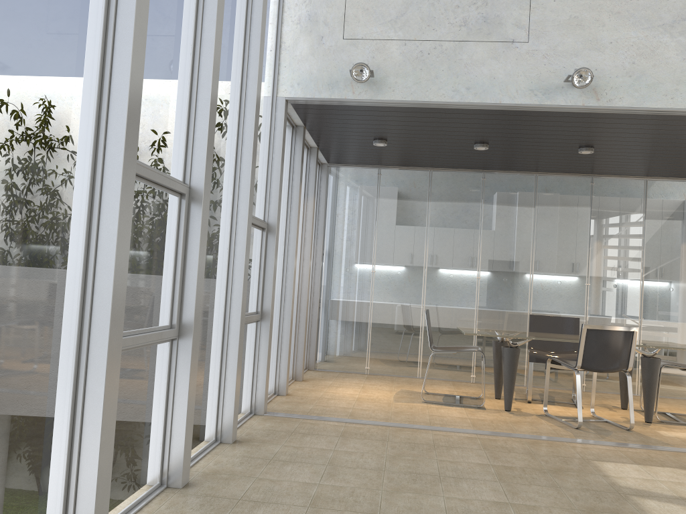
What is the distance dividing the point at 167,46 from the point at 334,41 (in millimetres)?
2424

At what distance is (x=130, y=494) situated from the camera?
2.80m

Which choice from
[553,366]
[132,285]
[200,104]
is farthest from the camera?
[553,366]

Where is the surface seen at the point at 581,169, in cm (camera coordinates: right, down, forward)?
(287, -105, 716)

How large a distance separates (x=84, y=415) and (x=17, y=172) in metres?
0.96

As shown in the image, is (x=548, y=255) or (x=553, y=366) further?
(x=548, y=255)

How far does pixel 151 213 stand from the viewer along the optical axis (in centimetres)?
284

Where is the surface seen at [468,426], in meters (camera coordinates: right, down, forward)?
(1.06, 1.44, 5.02)

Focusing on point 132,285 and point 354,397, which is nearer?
point 132,285

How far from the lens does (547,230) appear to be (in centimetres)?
749

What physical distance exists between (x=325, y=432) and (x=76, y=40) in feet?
10.8

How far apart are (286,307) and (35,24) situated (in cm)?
421

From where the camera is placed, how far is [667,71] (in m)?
4.76

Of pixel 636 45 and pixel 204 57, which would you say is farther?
pixel 636 45

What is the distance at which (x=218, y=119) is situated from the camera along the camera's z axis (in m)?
3.74

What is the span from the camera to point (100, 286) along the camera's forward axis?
2.29 metres

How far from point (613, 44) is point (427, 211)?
3.27 meters

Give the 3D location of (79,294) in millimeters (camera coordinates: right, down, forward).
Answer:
(-1002, 141, 2259)

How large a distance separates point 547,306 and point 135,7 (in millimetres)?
6327

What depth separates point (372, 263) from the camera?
766 cm

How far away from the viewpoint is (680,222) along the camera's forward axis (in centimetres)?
731

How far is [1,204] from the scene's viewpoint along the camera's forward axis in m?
1.80

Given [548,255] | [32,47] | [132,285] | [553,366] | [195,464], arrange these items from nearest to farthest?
[32,47] → [132,285] → [195,464] → [553,366] → [548,255]
